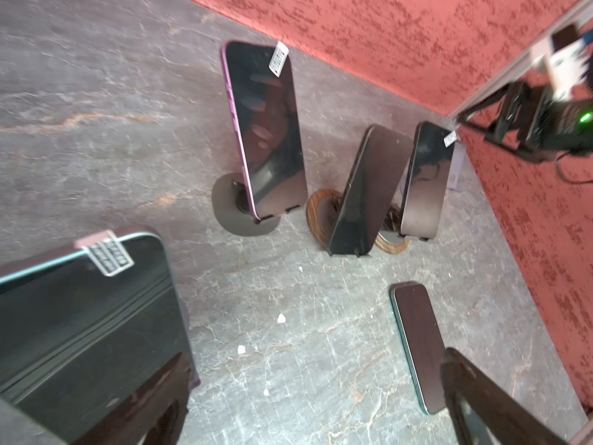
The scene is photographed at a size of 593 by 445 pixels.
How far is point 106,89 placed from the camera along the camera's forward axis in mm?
297

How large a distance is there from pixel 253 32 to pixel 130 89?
257 mm

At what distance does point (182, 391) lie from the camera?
0.301 feet

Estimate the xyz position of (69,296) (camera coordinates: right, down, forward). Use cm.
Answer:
(-9.1, 2.8, 11.0)

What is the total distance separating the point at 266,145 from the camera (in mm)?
241

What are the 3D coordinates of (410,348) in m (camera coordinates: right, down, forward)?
(0.148, 0.153, 0.314)

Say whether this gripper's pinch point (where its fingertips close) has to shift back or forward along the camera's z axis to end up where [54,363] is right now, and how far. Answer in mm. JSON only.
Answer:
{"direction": "forward", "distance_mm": 26}

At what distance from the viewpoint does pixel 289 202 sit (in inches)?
10.47

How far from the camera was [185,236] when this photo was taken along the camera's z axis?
268mm

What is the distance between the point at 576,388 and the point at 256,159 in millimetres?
779

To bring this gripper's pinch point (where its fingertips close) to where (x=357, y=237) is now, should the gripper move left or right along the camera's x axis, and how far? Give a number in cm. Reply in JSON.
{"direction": "right", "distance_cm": 6.9}

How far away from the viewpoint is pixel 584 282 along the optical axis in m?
0.481

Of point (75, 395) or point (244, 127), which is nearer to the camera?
point (75, 395)

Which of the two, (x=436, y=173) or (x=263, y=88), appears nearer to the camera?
(x=263, y=88)

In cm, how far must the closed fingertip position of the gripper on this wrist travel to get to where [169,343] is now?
11.6

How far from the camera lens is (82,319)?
0.390ft

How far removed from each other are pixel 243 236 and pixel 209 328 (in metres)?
0.095

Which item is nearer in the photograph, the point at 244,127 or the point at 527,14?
the point at 244,127

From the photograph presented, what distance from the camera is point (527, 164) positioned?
22.89 inches

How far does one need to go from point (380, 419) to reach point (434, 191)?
27.4cm

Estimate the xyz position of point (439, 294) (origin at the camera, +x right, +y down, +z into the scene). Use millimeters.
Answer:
(235, 110, 392)

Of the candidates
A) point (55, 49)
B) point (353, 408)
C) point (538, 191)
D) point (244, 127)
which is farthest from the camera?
point (538, 191)

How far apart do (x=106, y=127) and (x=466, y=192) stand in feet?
2.227

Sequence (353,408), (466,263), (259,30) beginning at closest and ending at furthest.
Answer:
(353,408), (466,263), (259,30)

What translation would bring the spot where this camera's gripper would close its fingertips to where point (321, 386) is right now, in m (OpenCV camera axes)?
(0.020, 0.110, 0.167)

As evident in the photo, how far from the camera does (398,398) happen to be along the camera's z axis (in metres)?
0.291

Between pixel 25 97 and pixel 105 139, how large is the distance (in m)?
0.071
